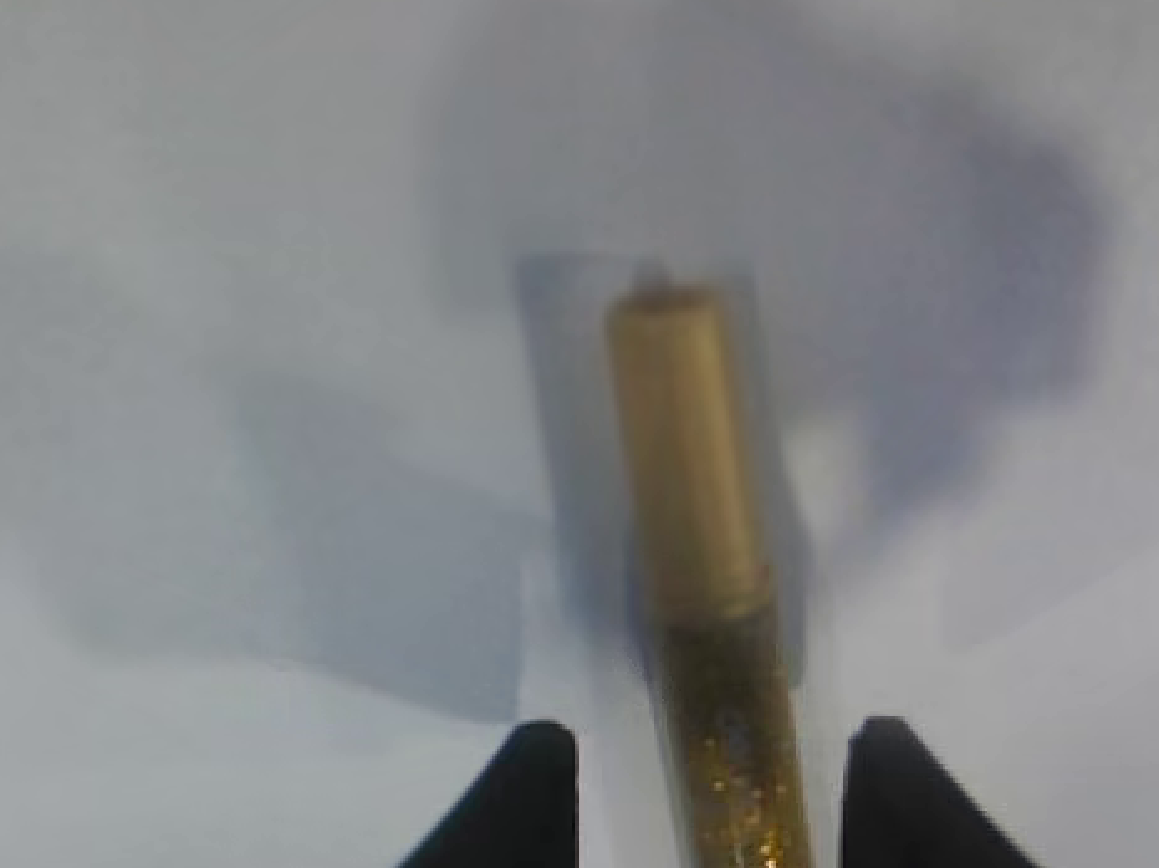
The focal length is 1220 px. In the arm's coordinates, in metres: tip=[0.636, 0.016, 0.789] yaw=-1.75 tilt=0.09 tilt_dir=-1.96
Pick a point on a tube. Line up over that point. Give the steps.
Tube: at (727, 752)
Where the gripper would land: (706, 761)
Gap right in the image ≈ 0.003 m
Gap up in the image ≈ 0.001 m
Image right, in the arm's axes = (cos(yaw), sin(yaw)) = (cos(-1.75), sin(-1.75)) = (-0.178, -0.984)
Image up, in the arm's axes = (-sin(yaw), cos(yaw)) = (0.984, -0.178)
Move = gap right · image right + gap up · image up = 0.003 · (-0.178, -0.984) + 0.001 · (0.984, -0.178) = (0.000, -0.003) m
Target = tip + move = (0.636, 0.016) + (0.000, -0.003) = (0.636, 0.013) m
Distance to move = √(0.000² + (-0.003)²) = 0.003 m
Lined up before the move (within 0.02 m)? 0.003 < 0.02, so yes
